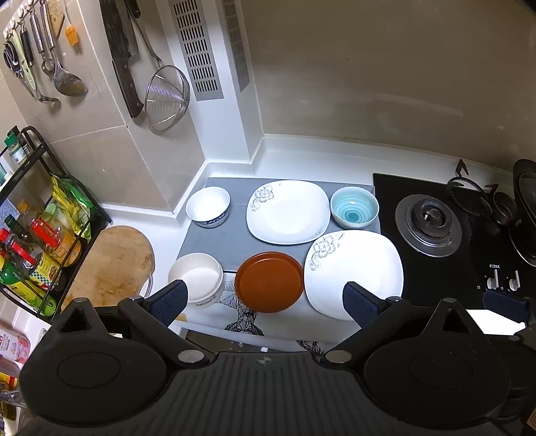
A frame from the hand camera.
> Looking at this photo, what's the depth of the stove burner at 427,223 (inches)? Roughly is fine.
About 21 inches.
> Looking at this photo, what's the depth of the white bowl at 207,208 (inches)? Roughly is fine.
About 26 inches.
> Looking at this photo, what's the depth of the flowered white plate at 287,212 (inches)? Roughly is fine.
About 26 inches.
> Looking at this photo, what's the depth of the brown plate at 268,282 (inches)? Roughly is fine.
About 21 inches.
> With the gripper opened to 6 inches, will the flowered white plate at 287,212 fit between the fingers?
No.
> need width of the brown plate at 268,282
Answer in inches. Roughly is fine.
About 6 inches.
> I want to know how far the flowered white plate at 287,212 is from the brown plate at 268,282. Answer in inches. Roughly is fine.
About 8 inches.
